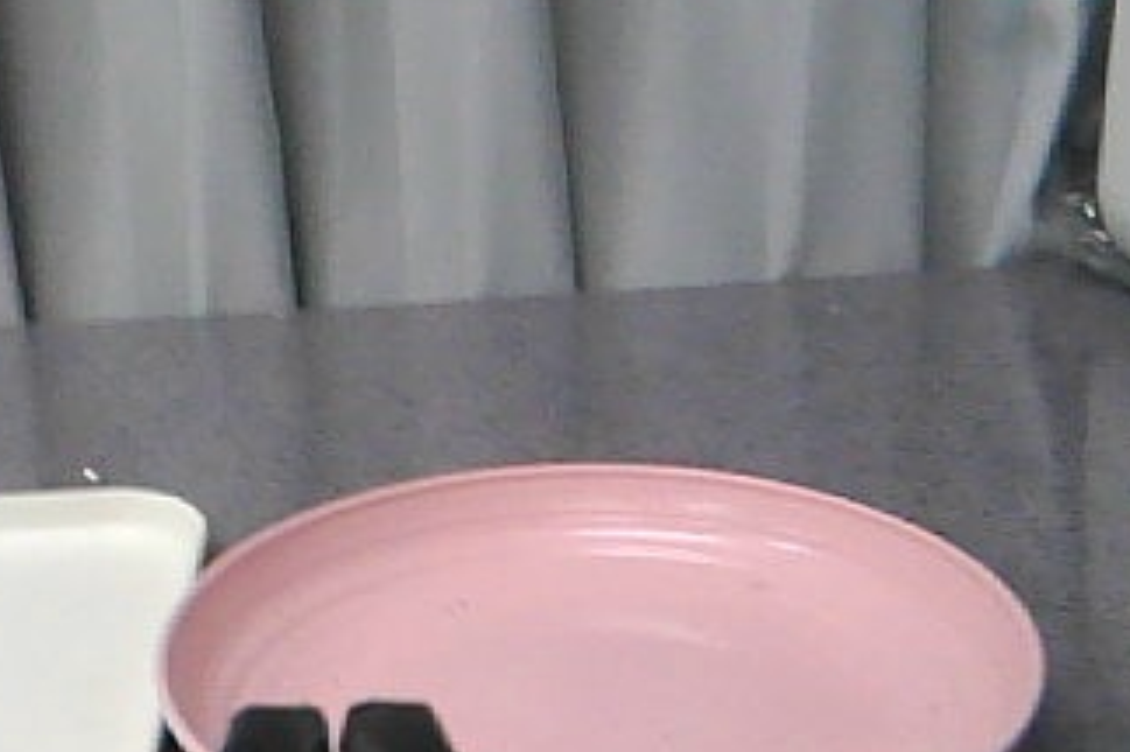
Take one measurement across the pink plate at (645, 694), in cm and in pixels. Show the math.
Real span: about 18.4 cm
Edges: (166, 694), (1037, 694)
Span in pixels = 1037 - 166 = 871 px
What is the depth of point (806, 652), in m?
0.420
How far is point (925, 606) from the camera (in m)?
0.411
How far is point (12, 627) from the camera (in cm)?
47.2
